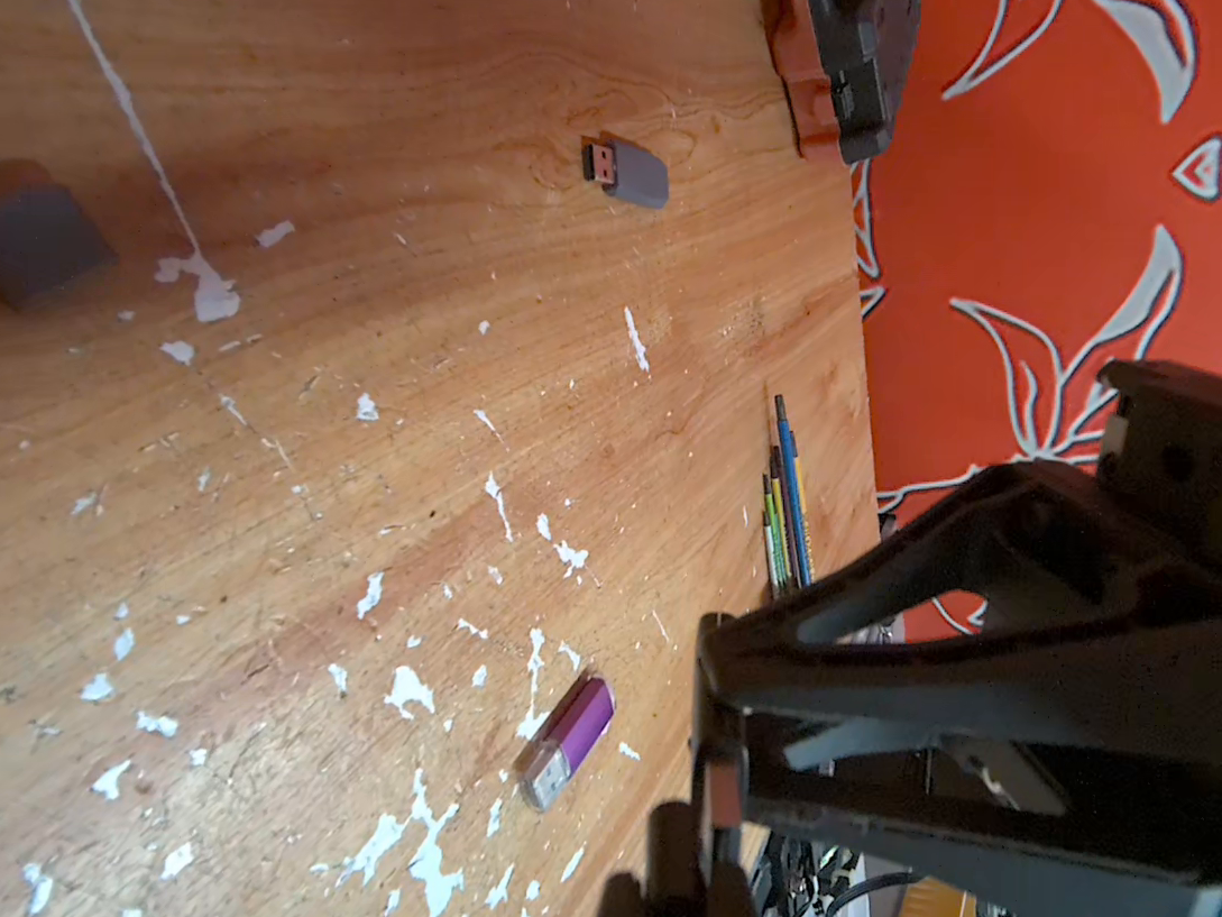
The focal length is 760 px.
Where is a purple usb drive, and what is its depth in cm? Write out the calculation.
Location: (576, 723)
Endpoints: (526, 799), (605, 681)
Size in the image = √((605 - 526)² + (799 - 681)²) = 142 px
Real size ≈ 4.8 cm
Depth = focal length · real size / size in the image = 760 · 4.8 / 142 = 25.7 cm
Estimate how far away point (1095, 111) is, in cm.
60.1
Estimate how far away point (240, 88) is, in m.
0.162
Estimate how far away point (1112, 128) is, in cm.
60.0
